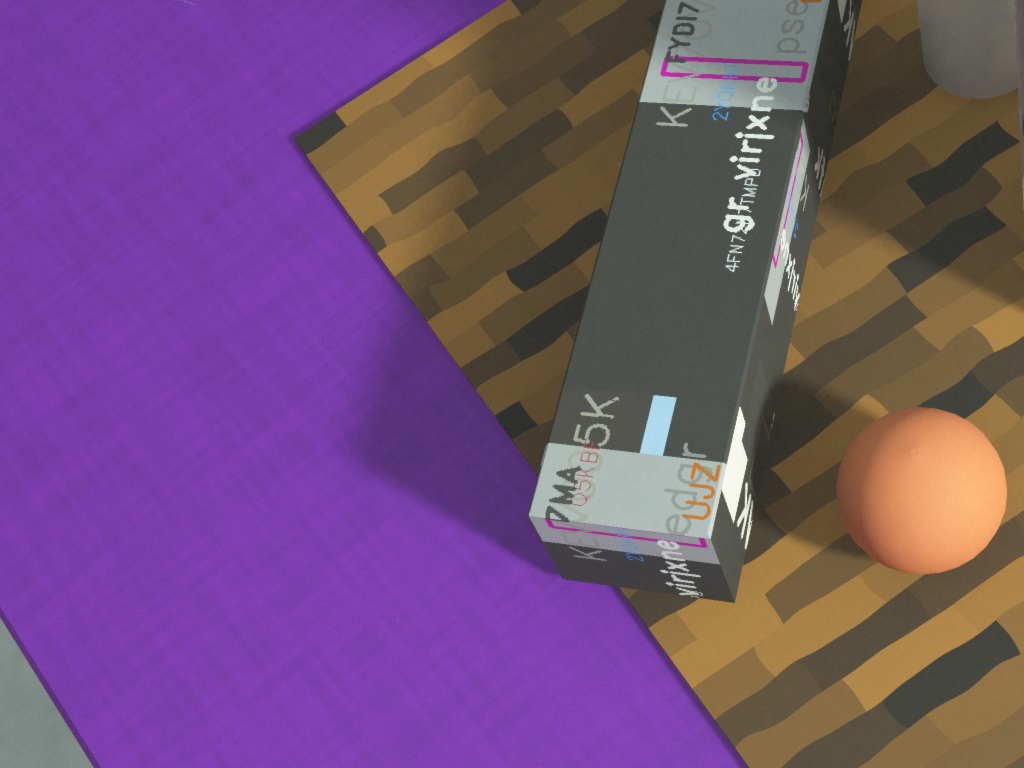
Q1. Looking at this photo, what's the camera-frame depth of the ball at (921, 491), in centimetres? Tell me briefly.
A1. It's about 44.5 cm away.

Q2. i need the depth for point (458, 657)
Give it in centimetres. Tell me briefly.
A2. Point (458, 657) sits about 49.8 cm away.

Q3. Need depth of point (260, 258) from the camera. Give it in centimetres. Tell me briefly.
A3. Looks like 57.9 cm.

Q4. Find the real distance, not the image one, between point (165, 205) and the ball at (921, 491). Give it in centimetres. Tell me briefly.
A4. Somewhere around 26.4 cm.

